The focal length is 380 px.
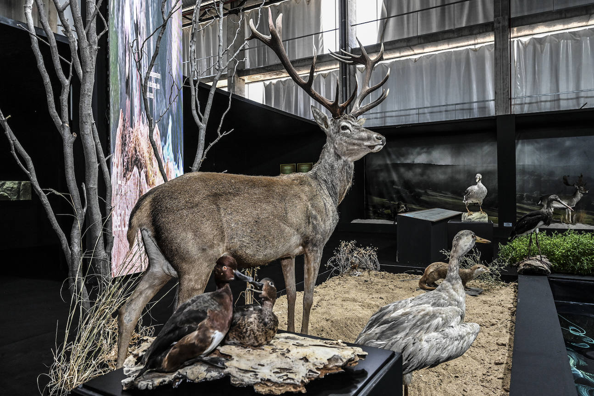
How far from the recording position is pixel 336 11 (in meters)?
12.1

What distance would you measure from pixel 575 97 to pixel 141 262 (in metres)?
11.5

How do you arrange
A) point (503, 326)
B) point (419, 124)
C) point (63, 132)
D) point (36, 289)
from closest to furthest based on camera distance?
point (63, 132), point (503, 326), point (36, 289), point (419, 124)

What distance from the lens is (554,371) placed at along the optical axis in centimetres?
205

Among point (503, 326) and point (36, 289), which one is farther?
point (36, 289)

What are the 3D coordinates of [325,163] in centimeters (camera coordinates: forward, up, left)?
(214, 20, -16)

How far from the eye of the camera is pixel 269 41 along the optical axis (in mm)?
2380

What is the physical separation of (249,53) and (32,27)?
12.7 meters

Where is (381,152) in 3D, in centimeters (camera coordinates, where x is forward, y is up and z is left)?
(1160, 140, -259)

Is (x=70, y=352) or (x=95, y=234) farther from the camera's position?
(x=70, y=352)

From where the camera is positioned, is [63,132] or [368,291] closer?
[63,132]

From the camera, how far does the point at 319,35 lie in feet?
40.7

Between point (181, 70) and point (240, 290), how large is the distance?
8.28 feet

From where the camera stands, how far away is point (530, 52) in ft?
33.2

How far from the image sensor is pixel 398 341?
1651 mm

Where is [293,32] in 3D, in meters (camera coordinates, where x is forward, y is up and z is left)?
(12.81, 5.62, 0.12)

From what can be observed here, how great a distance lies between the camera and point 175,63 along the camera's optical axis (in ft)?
14.0

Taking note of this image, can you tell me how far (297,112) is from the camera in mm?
13112

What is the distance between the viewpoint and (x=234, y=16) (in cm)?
1230

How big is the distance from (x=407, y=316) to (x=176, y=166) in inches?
134

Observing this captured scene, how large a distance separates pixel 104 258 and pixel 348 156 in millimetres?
1367

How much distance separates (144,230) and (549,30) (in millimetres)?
12191

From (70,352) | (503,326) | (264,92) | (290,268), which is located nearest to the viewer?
(290,268)
